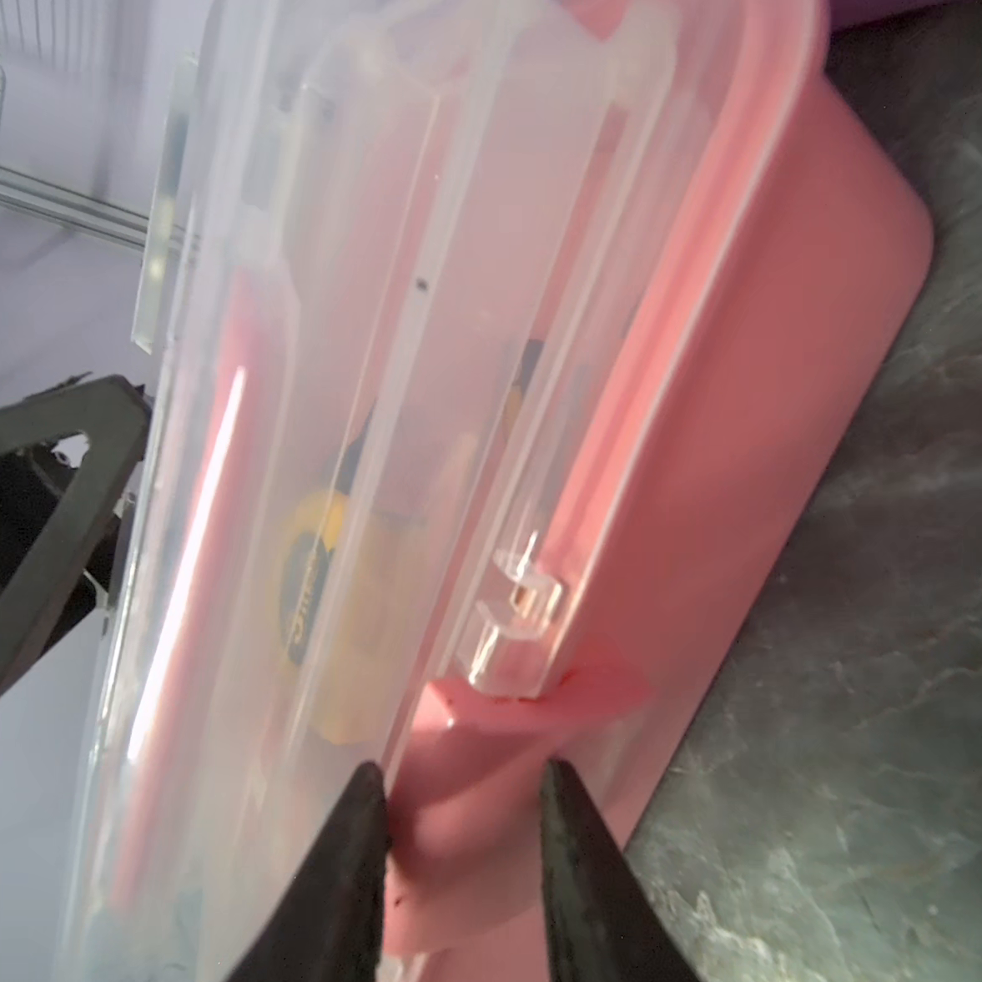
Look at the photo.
Q1. How far am I from the pink latch located at (470, 807), measured at the fingertips? Answer in millimetres. Leave out the unit.
A1. 11

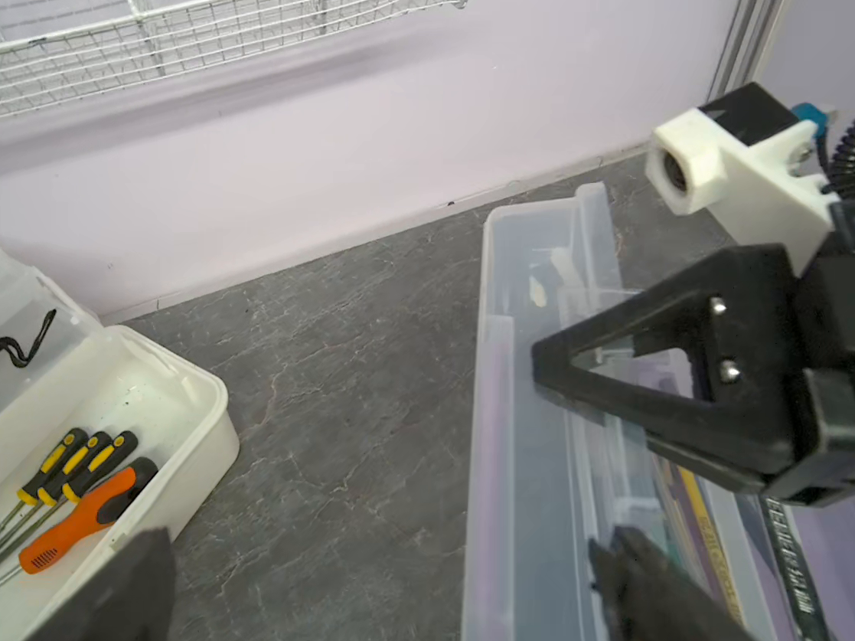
Q2. How far am I from the white toolbox located at (184, 403), measured at the fingertips? Answer in millimetres. Leave out the unit.
A2. 401

